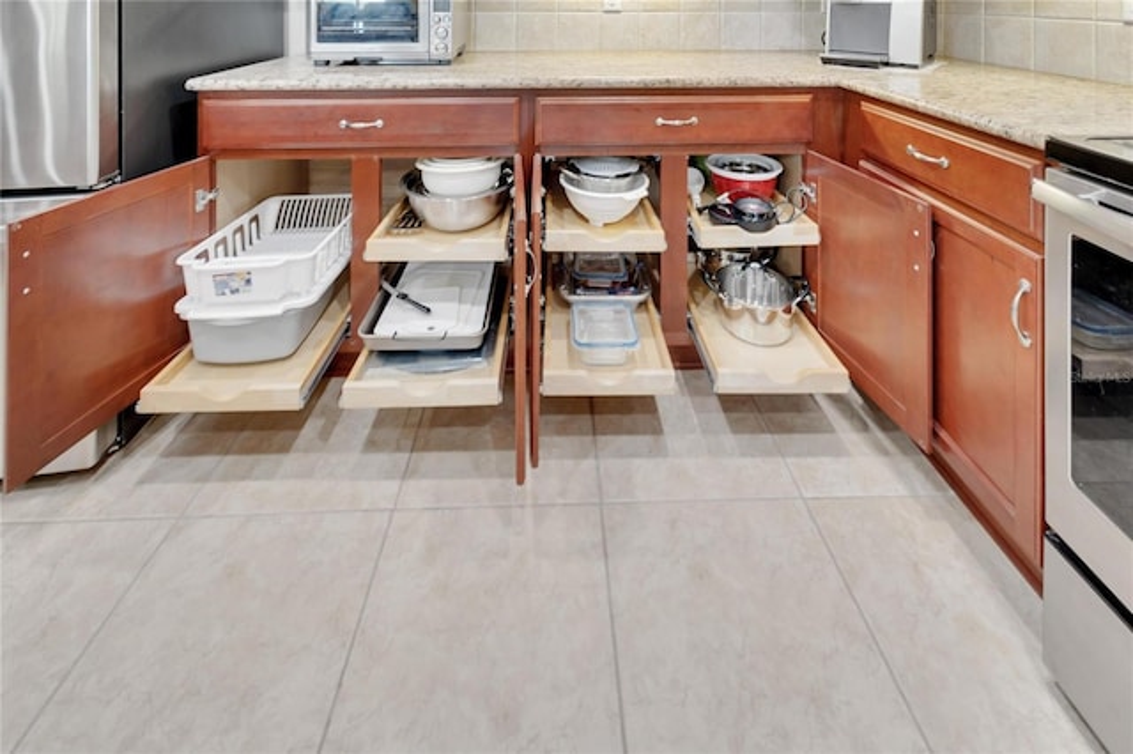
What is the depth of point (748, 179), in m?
2.306
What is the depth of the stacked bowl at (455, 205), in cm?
203.1
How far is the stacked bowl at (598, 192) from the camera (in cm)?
203.5
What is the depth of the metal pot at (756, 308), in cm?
220.9
